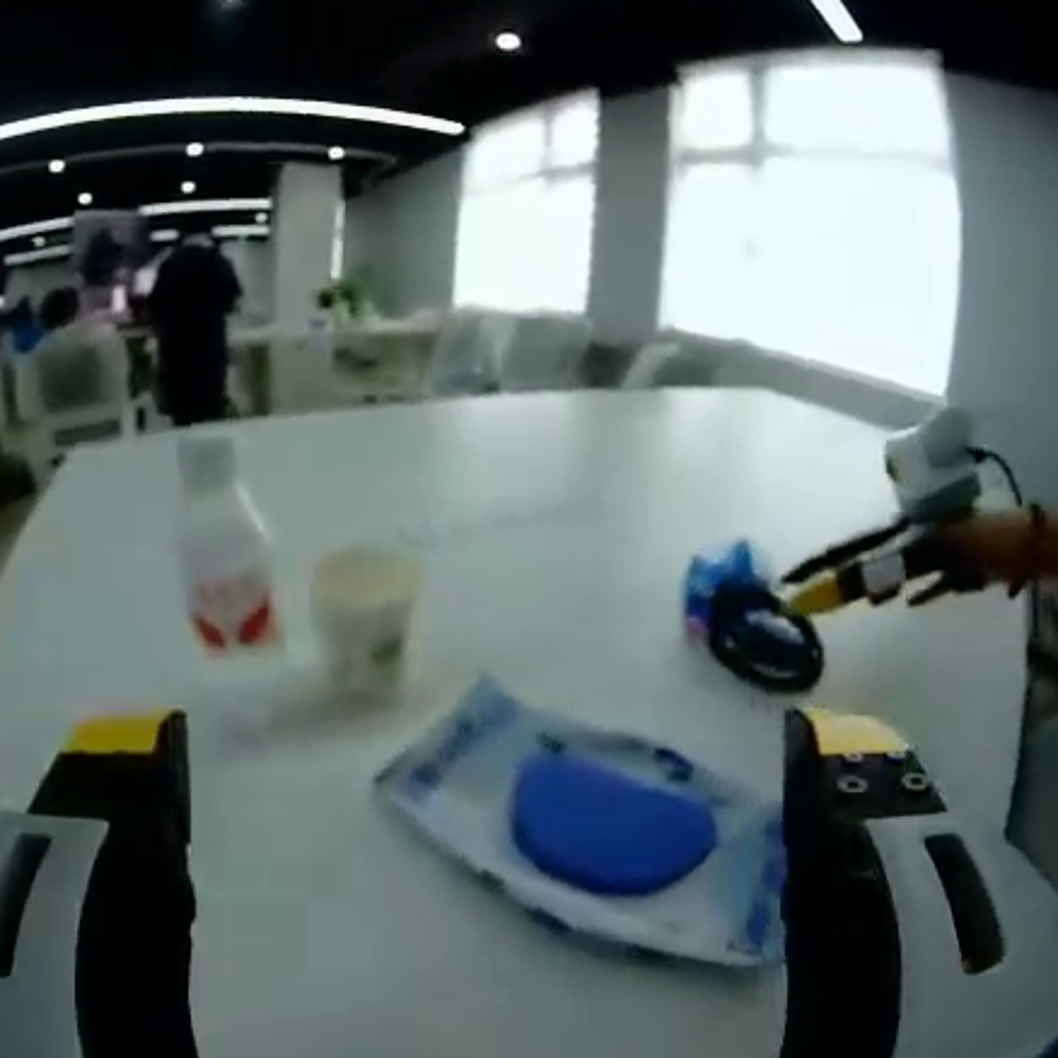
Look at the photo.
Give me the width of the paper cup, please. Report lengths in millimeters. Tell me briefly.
Probably around 56 mm.
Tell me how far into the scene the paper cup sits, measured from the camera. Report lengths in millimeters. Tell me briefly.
297 mm.
